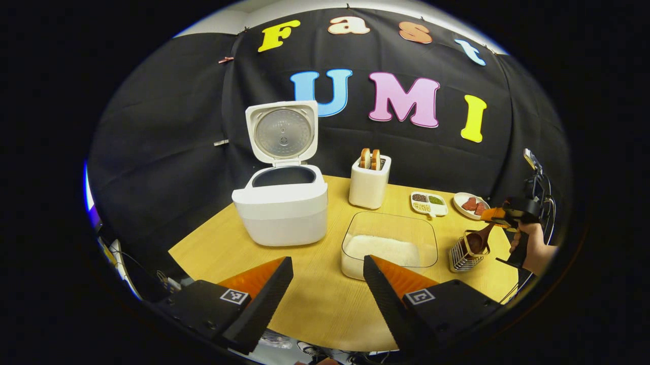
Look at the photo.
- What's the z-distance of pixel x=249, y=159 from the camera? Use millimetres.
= 955
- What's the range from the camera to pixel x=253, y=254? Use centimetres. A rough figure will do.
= 38
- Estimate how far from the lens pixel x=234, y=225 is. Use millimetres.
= 481
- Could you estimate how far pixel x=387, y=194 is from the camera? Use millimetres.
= 666
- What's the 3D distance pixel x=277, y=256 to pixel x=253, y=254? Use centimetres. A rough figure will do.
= 7
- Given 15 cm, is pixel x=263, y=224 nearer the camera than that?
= no
